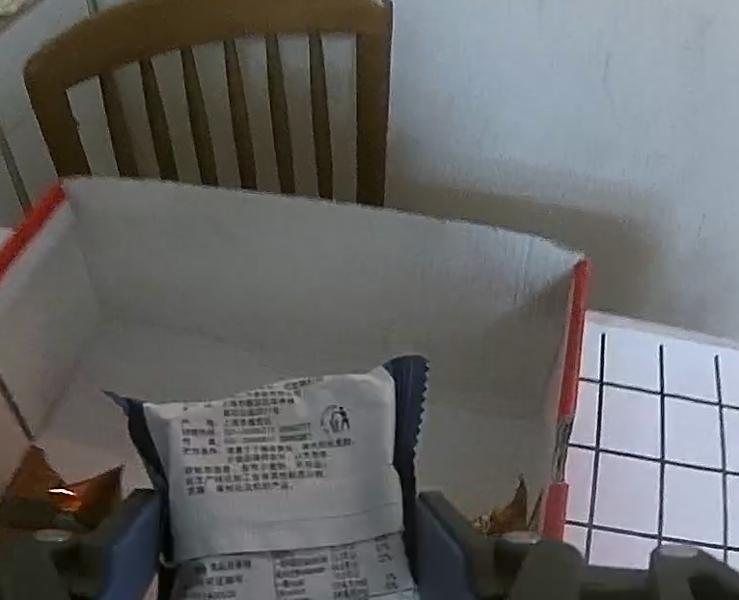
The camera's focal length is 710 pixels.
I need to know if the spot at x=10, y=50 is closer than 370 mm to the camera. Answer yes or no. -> No
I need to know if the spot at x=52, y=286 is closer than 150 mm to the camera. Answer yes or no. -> No
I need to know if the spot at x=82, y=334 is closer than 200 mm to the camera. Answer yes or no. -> No
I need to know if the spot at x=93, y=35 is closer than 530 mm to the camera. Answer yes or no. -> No
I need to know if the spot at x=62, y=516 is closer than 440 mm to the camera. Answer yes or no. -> Yes
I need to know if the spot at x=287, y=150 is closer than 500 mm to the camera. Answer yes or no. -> No
